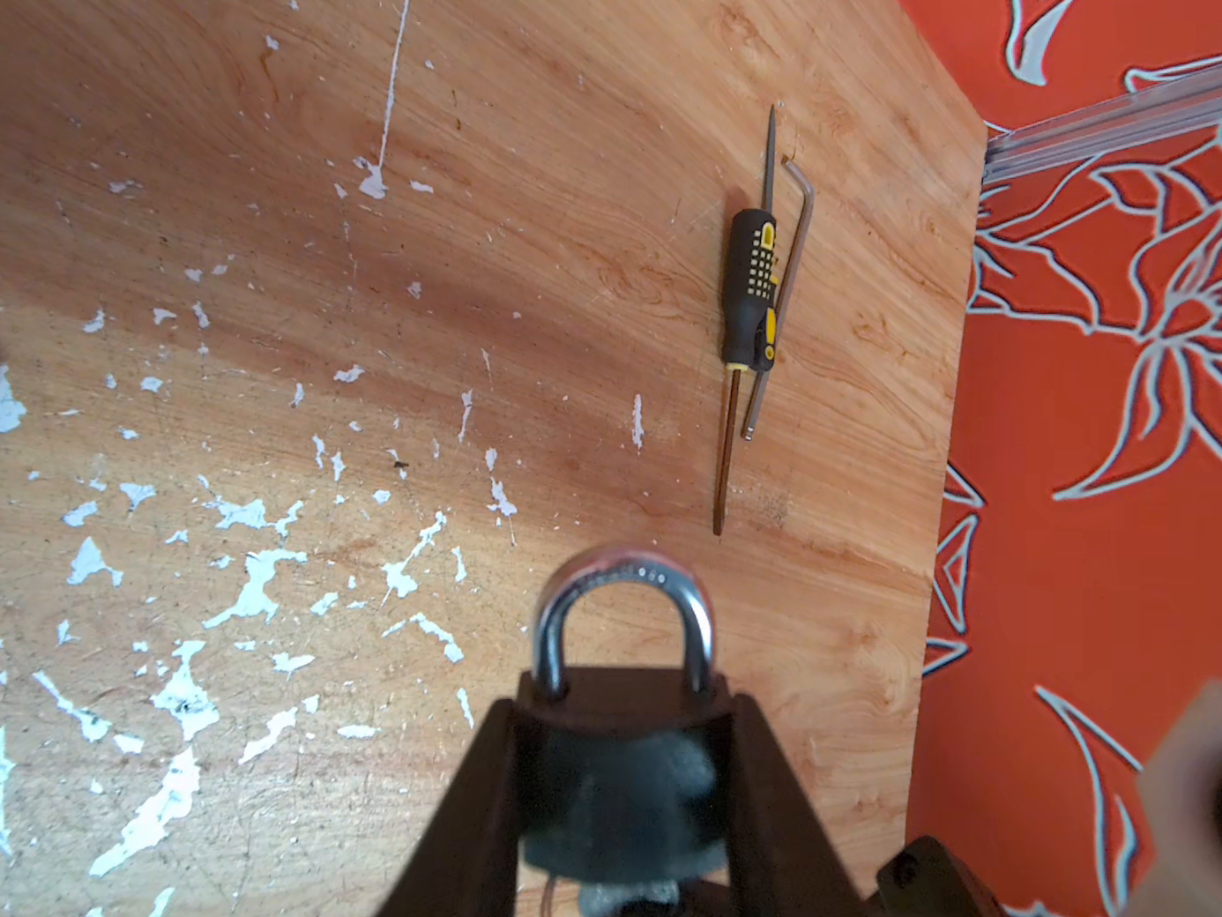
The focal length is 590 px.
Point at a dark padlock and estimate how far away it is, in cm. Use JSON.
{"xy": [623, 753], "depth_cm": 7.9}
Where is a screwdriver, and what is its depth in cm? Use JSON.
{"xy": [747, 287], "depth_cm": 36.5}
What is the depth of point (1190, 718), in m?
0.11
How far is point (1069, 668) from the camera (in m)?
0.52
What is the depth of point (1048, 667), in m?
0.53
